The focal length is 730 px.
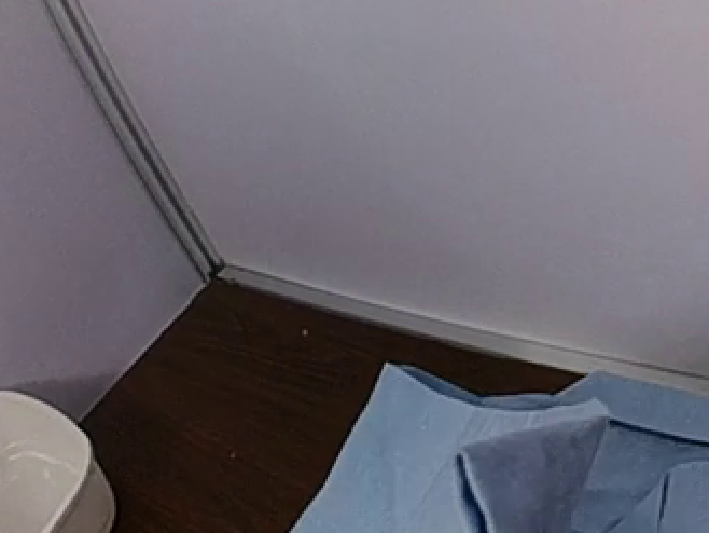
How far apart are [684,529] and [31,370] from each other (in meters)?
0.72

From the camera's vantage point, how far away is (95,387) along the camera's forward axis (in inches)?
35.01

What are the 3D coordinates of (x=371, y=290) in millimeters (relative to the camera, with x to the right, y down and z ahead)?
(18, 25, 776)

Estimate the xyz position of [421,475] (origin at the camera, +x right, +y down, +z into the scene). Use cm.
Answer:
(4.7, 15.8, 53.8)

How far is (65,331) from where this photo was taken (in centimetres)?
84.9

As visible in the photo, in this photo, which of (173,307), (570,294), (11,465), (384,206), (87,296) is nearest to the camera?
(570,294)

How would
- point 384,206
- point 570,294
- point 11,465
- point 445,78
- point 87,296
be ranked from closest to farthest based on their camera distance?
point 445,78
point 570,294
point 384,206
point 11,465
point 87,296

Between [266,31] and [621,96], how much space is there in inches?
12.19

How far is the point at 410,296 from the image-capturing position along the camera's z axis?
0.73m

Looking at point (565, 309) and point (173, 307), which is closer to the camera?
point (565, 309)

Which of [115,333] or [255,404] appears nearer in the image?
[255,404]

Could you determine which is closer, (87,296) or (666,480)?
(666,480)

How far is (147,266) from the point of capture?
3.025 feet

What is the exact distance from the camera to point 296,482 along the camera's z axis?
61.7cm

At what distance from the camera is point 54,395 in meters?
0.85

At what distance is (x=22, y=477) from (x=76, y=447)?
15.8cm

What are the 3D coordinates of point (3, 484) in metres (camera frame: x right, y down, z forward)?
(-0.403, 0.247, 0.747)

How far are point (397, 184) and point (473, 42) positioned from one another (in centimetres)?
17.8

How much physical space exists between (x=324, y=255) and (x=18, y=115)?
0.38m

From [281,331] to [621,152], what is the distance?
0.44 metres

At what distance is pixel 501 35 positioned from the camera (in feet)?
1.46

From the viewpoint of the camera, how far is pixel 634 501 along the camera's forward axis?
456 mm

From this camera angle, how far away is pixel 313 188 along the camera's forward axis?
0.71 meters
